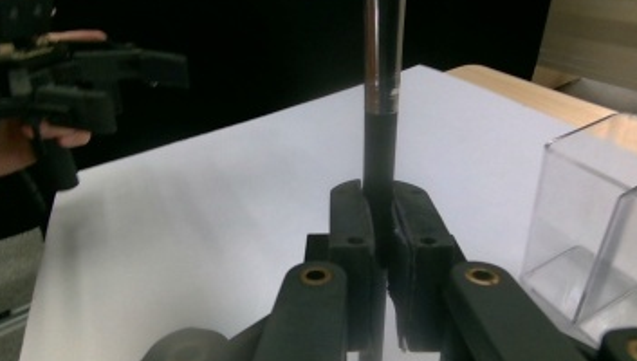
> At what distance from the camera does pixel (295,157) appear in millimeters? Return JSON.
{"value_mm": 418}
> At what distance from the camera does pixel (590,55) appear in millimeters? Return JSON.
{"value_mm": 1328}
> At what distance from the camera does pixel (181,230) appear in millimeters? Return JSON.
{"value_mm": 347}
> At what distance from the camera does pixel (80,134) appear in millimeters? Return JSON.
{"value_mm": 330}
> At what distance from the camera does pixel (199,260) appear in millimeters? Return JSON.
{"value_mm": 310}
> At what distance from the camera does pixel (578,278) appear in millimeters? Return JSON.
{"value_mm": 199}
